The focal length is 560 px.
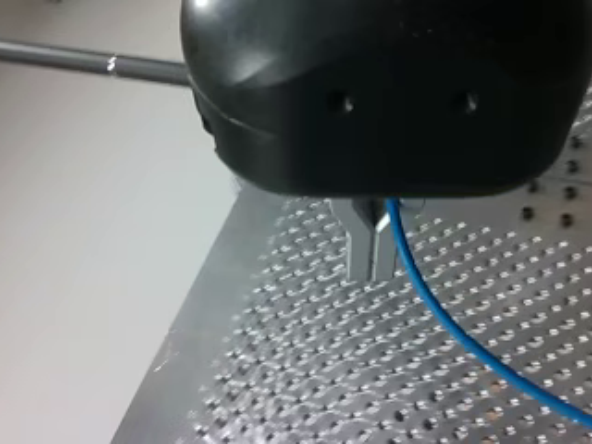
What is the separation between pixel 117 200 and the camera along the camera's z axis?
1.925 ft

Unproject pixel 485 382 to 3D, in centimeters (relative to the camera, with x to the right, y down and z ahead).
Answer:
(13.3, 11.2, 38.4)

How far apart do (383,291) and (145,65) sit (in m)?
0.45

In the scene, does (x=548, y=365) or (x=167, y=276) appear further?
(x=167, y=276)

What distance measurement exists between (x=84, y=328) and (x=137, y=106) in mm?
295

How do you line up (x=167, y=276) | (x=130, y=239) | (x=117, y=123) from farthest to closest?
(x=117, y=123), (x=130, y=239), (x=167, y=276)

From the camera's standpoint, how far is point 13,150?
663 millimetres

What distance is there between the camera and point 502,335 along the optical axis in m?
0.41

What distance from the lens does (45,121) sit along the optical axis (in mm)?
689

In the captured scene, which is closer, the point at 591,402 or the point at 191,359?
the point at 591,402

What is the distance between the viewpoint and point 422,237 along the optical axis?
18.31 inches

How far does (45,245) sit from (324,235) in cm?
28.0

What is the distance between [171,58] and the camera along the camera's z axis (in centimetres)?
71.7

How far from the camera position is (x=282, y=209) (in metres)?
0.51

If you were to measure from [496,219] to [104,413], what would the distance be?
1.146ft

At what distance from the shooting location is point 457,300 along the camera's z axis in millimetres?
426

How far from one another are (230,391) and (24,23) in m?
0.66

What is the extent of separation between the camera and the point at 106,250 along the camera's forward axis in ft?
1.79

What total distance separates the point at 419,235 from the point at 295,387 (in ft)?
0.53

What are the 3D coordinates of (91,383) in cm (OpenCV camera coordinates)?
(-16.3, 12.9, 45.7)

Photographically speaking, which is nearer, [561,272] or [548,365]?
[548,365]

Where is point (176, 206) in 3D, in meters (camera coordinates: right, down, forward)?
(-0.118, -0.015, 0.568)

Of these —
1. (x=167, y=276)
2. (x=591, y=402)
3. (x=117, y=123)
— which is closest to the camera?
(x=591, y=402)
